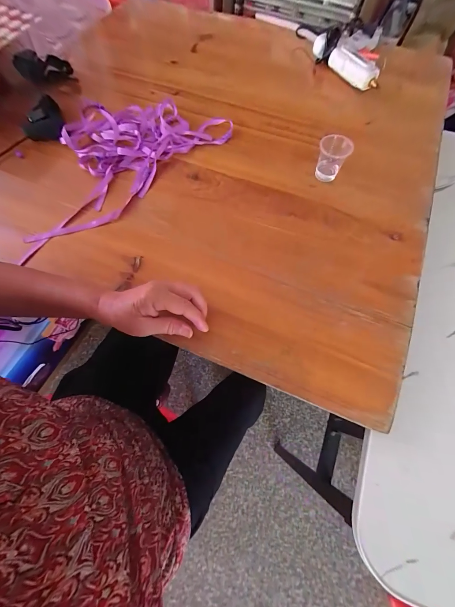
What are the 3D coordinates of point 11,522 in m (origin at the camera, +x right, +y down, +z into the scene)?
(-0.160, 0.162, 0.191)

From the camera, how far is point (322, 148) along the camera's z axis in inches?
16.02

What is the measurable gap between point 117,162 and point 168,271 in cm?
24.9

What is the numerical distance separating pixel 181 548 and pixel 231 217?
532 millimetres

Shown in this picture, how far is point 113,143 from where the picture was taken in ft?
1.578

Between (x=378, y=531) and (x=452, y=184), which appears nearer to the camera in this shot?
(x=378, y=531)

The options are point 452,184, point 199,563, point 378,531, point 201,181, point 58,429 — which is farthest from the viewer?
point 199,563

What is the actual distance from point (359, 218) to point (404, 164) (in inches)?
6.03

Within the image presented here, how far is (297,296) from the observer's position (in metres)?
0.364

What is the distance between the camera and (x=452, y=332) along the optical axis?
389 millimetres

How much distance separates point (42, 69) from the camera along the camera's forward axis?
53.8 centimetres

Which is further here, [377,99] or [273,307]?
[377,99]

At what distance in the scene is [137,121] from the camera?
0.495 meters

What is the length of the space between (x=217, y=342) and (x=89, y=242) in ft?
0.860

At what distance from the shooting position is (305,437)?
0.968 meters

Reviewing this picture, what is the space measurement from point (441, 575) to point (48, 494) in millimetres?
428

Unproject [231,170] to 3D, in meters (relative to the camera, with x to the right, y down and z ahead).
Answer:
(0.007, -0.236, 0.456)

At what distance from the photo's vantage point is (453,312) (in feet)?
1.306

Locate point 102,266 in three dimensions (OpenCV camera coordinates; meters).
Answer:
(-0.191, -0.057, 0.393)

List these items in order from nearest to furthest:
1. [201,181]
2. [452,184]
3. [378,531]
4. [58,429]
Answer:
[58,429] → [378,531] → [201,181] → [452,184]

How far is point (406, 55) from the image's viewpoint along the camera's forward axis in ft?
1.884

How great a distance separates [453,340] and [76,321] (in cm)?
111.3

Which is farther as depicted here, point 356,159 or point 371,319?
point 356,159
